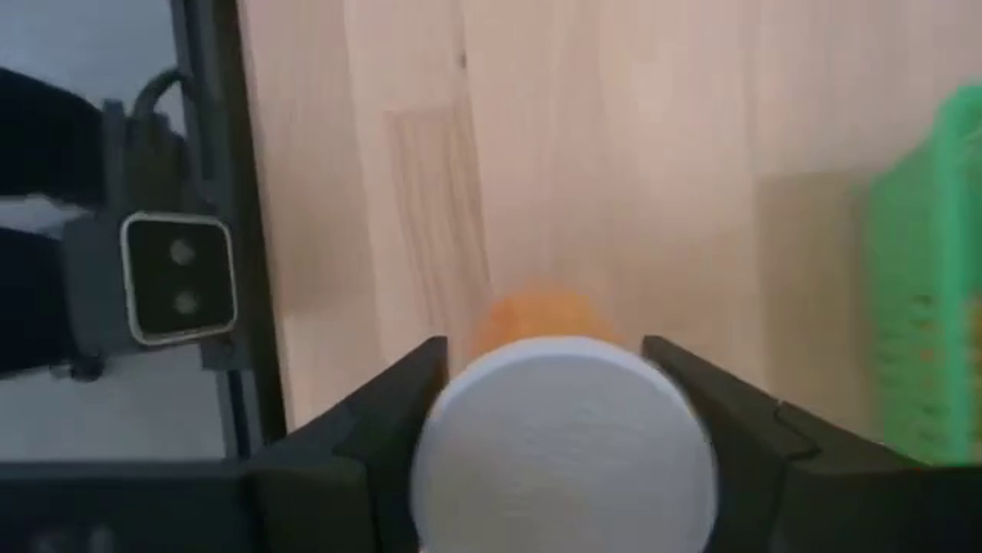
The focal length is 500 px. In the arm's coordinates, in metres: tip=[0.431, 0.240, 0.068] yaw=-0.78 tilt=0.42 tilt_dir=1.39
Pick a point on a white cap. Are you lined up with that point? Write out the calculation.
White cap: at (563, 467)
Spot straight below the gripper: (540, 362)
Gap right in the picture ≈ 0.007 m
Gap up in the picture ≈ -0.011 m
Picture right, in the arm's axes = (cos(yaw), sin(yaw)) = (cos(-0.78), sin(-0.78)) = (0.711, -0.703)
Picture up, in the arm's axes = (-sin(yaw), cos(yaw)) = (0.703, 0.711)
Move = gap right × picture right + gap up × picture up = 0.007 × (0.711, -0.703) + (-0.011) × (0.703, 0.711) = (-0.003, -0.013) m
Goal = tip + move = (0.431, 0.240) + (-0.003, -0.013) = (0.428, 0.227) m
Length of the move = √((-0.003)² + (-0.013)²) = 0.013 m
Lined up (within 0.02 m)? 0.013 < 0.02, so yes
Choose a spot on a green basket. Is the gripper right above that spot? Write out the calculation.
Green basket: at (925, 197)
Spot straight below the gripper: (540, 362)
Gap right in the picture ≈ 0.084 m
Gap up in the picture ≈ 0.037 m
Picture right, in the arm's axes = (cos(yaw), sin(yaw)) = (cos(-0.78), sin(-0.78)) = (0.711, -0.703)
Picture up, in the arm's axes = (-sin(yaw), cos(yaw)) = (0.703, 0.711)
Move = gap right × picture right + gap up × picture up = 0.084 × (0.711, -0.703) + 0.037 × (0.703, 0.711) = (0.086, -0.033) m
Goal = tip + move = (0.431, 0.240) + (0.086, -0.033) = (0.517, 0.207) m
Length of the move = √(0.086² + (-0.033)²) = 0.092 m
Lined up (within 0.02 m)? 0.092 ≥ 0.02, so no
